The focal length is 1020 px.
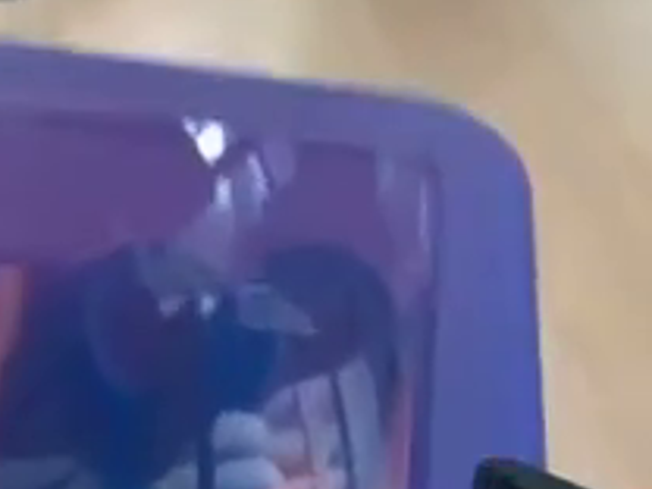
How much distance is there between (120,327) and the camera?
0.728 feet

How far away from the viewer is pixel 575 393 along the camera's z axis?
0.237 meters

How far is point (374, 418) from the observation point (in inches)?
8.52

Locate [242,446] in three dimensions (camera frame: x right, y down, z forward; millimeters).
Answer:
(-17, 41, 207)

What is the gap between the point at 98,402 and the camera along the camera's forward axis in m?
0.209

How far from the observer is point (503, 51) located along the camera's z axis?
0.334 meters

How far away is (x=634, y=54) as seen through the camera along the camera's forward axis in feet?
1.112

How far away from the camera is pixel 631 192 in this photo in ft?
0.951

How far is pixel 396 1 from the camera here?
0.351 metres

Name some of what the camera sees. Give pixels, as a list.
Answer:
- box (136,277)
